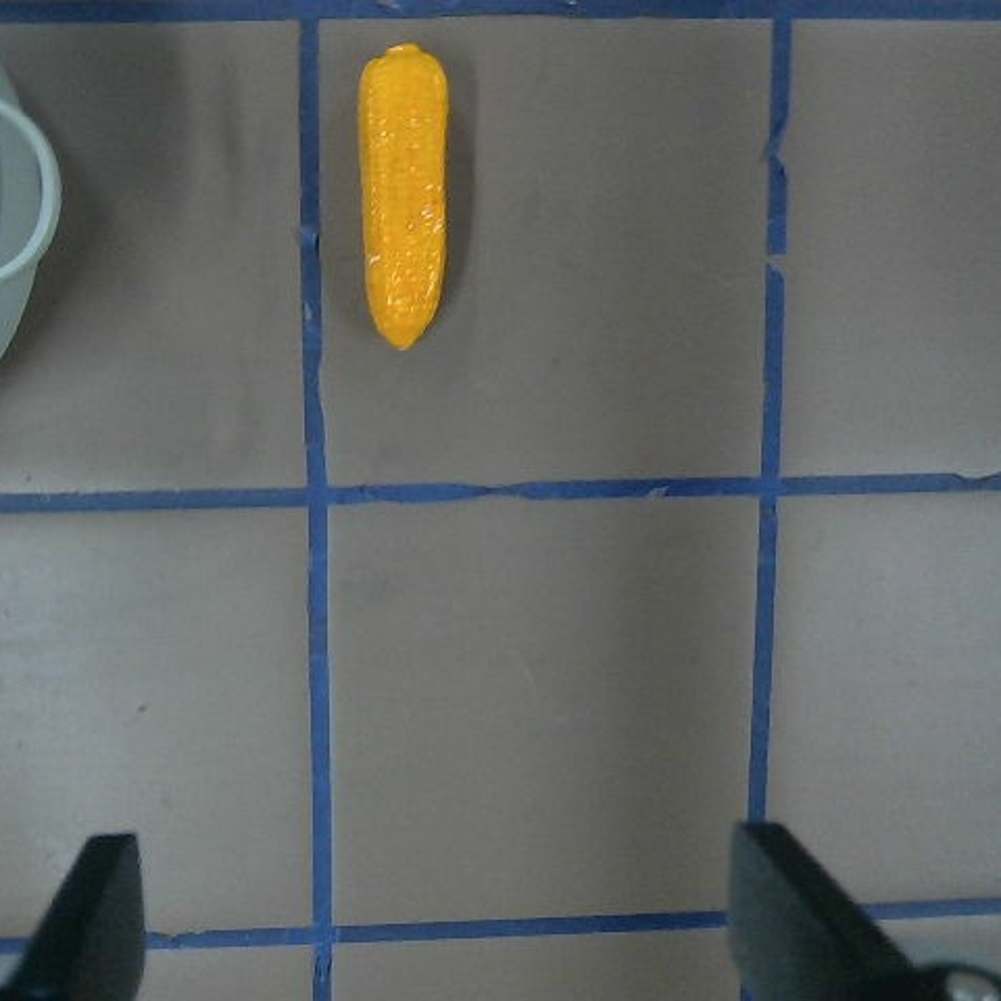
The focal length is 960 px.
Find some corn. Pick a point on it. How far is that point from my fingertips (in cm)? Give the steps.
Where the fingertips would meet: pixel (430, 856), depth ~ 16.0 cm
Corn: pixel (405, 94), depth ~ 43.9 cm
Forward = object depth - fingertip depth = 43.9 - 16.0 = 27.9 cm
Right of the fingertips ~ 0.8 cm
Down from the fingertips ~ -24.2 cm
Distance = sqrt(forward**2 + right**2 + down**2) = sqrt(27.9**2 + 0.8**2 + (-24.2)**2) = 36.9 cm
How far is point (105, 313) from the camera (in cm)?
48.1
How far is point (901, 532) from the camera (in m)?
0.51
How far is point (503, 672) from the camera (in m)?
0.51
